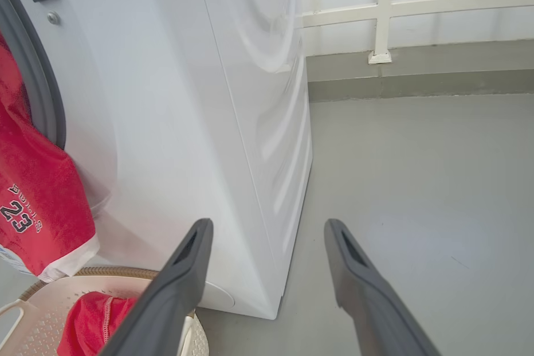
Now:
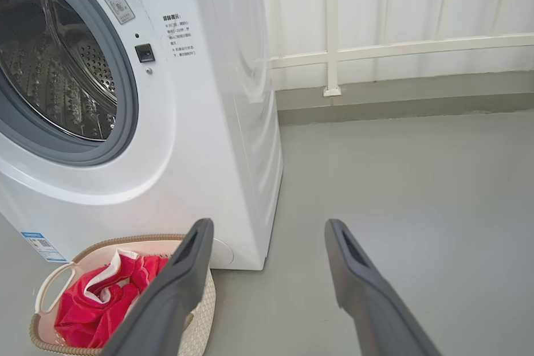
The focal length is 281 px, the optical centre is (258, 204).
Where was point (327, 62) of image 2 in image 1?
[376, 18]
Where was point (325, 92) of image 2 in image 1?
[371, 58]
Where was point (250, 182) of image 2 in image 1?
[259, 206]
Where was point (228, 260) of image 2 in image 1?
[227, 305]
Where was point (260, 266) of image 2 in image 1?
[272, 315]
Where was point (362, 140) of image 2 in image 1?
[418, 123]
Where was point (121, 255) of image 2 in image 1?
[85, 291]
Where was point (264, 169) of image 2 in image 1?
[285, 174]
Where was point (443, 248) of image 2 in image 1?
out of view
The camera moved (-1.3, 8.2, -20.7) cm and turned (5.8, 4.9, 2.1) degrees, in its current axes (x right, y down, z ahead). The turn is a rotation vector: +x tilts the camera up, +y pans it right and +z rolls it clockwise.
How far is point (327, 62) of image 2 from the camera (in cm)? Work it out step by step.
Same point in image 1: (376, 18)
Lens distortion: small
With the camera's turn undone = (376, 18) rotated by (-5.8, -4.9, -2.1) degrees = (337, 58)
Disparity in x = 337 - 327 = 10 px
Pixels from centre = 337 - 258 = 79 px
Depth = (focal length * move right - pixels from centre * move ahead) / disparity = (281 * (-1.3) - 79 * (-20.7)) / 10 = (-365.3 - (-1635.3)) / 10 = 1270 / 10 = 127.0 cm
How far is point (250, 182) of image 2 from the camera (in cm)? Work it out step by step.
Same point in image 1: (259, 206)
Lens distortion: small
With the camera's turn undone = (259, 206) rotated by (-5.8, -4.9, -2.1) degrees = (235, 235)
Disparity in y = 235 - 182 = 53 px
Pixels from centre = 235 - 204 = 31 px
Depth = (focal length * move down - pixels from centre * move ahead) / disparity = (281 * 8.2 - 31 * (-20.7)) / 53 = (2304.2 - (-641.7)) / 53 = 2945.9 / 53 = 55.6 cm
